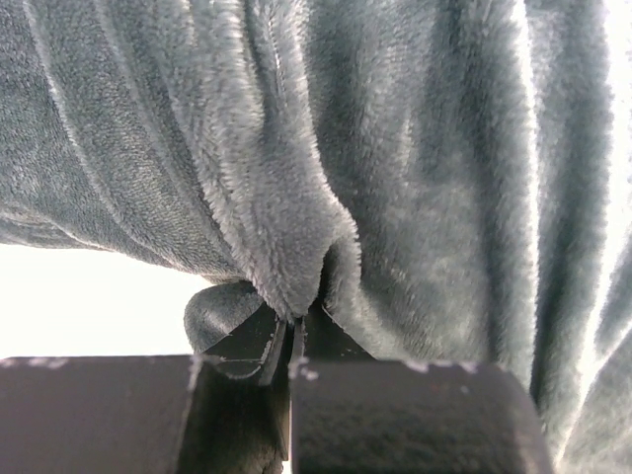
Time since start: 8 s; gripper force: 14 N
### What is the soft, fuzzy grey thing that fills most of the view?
It is a piece of plush grey fabric, like a blanket or towel.

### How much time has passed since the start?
8 s

### Give me the range from the camera to the spot at (453, 355). A rough figure will do.
121mm.

### What's the camera's distance to the spot at (267, 132)? A rough figure will do.
91mm.

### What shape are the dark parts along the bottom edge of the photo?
Blocky, with straight top edges

### Range to the spot at (286, 257)? A rough figure will do.
99mm.

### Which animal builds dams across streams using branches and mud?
Beavers build dams across streams with branches and mud.

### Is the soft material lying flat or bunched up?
Bunched up

### I need to know which is nearer the camera, the spot at (151, 288) or the spot at (432, 290).
The spot at (432, 290).

